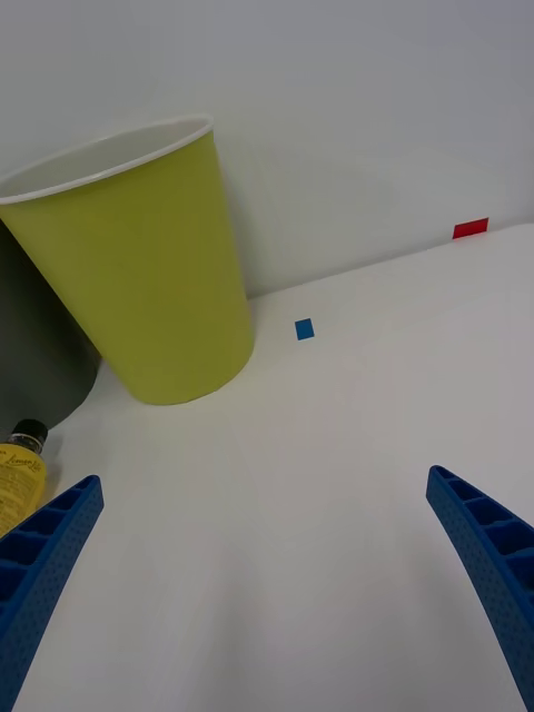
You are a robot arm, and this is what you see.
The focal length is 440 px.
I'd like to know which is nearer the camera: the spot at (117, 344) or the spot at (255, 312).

The spot at (117, 344) is closer.

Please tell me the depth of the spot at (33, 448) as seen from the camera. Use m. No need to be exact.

I'd estimate 0.39m.

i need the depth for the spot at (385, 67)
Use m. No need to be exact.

The depth is 0.43m.

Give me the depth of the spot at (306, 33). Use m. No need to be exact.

Roughly 0.41m from the viewpoint.

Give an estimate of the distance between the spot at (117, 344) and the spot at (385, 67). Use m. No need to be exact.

Roughly 0.38m.

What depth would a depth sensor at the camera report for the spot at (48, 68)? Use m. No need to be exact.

I'd say 0.40m.

